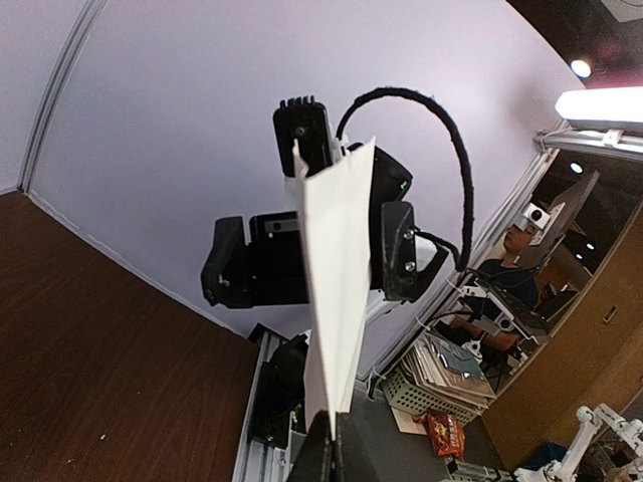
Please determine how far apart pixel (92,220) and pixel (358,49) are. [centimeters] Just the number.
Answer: 68.9
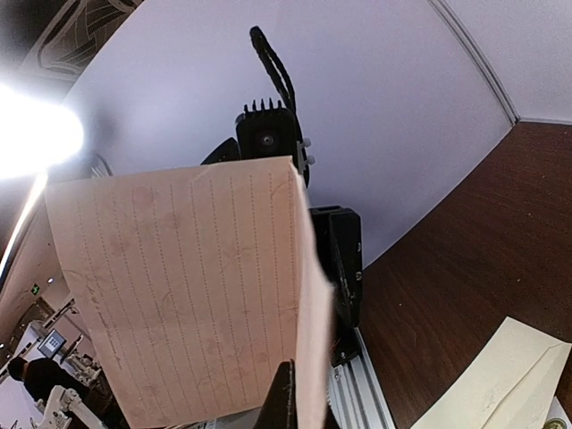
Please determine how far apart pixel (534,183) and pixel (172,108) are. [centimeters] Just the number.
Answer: 84.6
